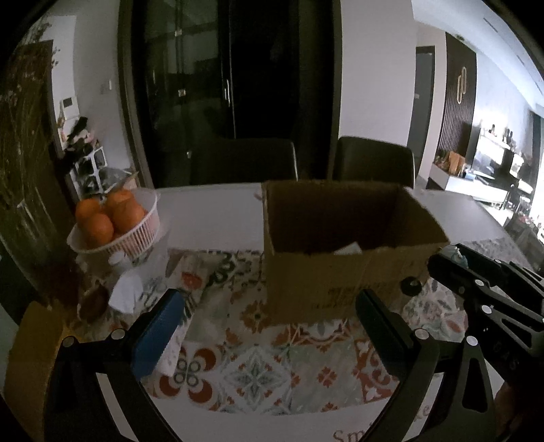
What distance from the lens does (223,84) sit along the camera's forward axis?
3.755 feet

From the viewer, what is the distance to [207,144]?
65.6 cm

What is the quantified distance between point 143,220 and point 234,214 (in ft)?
0.72

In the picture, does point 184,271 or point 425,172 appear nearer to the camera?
point 184,271

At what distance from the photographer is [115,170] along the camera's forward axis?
1.26 metres

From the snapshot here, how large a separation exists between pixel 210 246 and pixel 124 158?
1.54 meters

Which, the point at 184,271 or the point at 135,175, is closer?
the point at 184,271

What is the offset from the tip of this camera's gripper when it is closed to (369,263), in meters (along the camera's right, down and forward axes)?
(0.103, -0.001, 0.066)

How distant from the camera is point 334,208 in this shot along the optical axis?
322 mm

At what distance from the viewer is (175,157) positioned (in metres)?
1.50

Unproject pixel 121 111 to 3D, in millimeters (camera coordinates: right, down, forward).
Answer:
(-1127, -912, 1088)

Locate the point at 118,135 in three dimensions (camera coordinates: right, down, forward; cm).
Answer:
(-119.7, -76.0, 120.3)

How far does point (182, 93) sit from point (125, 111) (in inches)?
18.22

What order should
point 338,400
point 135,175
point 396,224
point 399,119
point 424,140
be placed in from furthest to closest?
1. point 424,140
2. point 135,175
3. point 399,119
4. point 396,224
5. point 338,400

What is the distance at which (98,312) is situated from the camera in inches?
9.82

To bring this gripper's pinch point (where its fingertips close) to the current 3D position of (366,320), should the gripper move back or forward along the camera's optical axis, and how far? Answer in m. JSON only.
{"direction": "back", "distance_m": 0.037}

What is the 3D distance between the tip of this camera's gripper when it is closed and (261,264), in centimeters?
24.8

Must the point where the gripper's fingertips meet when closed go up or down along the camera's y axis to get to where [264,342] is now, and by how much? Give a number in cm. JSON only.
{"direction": "down", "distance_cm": 11.9}

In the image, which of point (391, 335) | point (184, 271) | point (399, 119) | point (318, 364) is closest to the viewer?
point (391, 335)

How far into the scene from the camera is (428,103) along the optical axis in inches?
72.98

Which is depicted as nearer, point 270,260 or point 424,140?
point 270,260

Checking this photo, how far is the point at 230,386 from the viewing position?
0.688ft

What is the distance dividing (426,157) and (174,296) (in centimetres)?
324.1

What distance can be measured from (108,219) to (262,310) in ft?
1.11

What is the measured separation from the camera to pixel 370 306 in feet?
0.30

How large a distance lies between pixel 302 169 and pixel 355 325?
151.8 cm

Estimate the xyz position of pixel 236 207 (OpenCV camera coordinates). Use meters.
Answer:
(-0.085, -0.060, 0.526)
